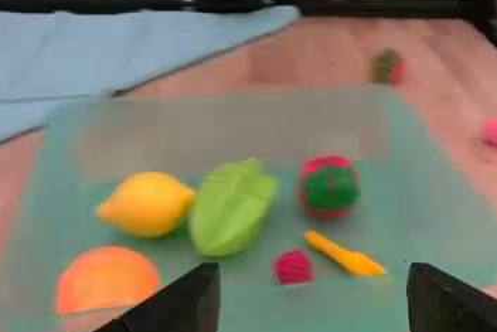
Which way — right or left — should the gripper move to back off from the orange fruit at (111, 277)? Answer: right
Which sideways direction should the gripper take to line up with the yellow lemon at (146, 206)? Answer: left
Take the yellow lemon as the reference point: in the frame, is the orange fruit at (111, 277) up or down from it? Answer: down
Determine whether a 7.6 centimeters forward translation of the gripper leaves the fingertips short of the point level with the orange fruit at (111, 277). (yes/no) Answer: yes
